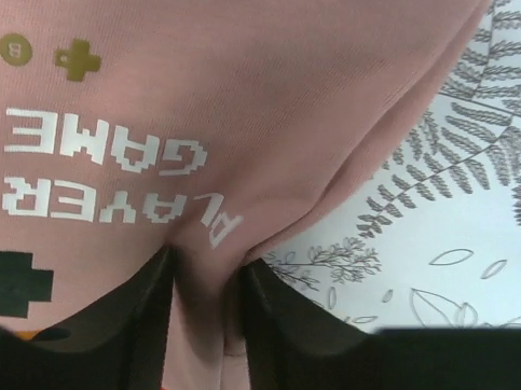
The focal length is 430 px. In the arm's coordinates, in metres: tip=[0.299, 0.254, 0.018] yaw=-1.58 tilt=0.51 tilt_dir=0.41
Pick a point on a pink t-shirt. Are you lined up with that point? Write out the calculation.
Pink t-shirt: pixel (85, 102)
Going straight down, the gripper lands at: (205, 256)
Gap right in the picture ≈ -0.024 m
Gap up in the picture ≈ 0.058 m
Picture right, in the arm's axes = (cos(yaw), sin(yaw)) = (cos(-1.58), sin(-1.58)) = (-0.009, -1.000)
Picture up, in the arm's axes = (-sin(yaw), cos(yaw)) = (1.000, -0.009)
Move = gap right · picture right + gap up · picture up = -0.024 · (-0.009, -1.000) + 0.058 · (1.000, -0.009) = (0.058, 0.023) m
Target = tip + move = (0.299, 0.254) + (0.058, 0.023) = (0.357, 0.277) m
Distance to move = √(0.058² + 0.023²) = 0.062 m
Lined up (within 0.02 m)? 0.062 ≥ 0.02, so no
